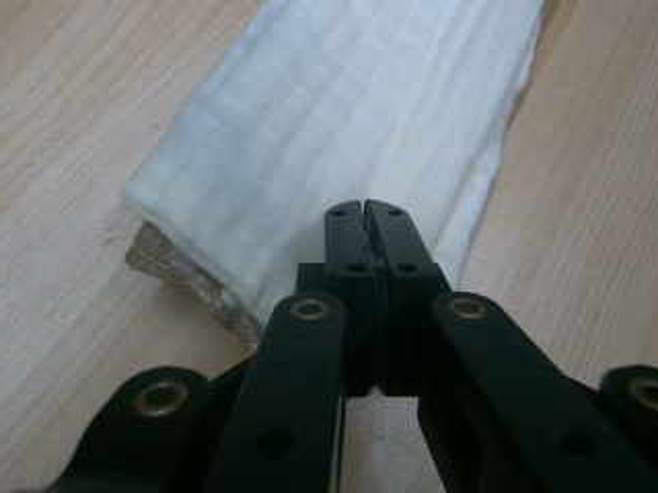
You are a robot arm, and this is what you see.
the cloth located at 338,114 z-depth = 4.7 inches
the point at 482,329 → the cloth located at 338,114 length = 2.9 inches
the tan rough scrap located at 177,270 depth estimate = 4.1 inches
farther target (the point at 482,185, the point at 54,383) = the point at 482,185
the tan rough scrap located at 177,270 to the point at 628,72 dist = 6.3 inches
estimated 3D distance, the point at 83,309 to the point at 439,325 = 3.1 inches
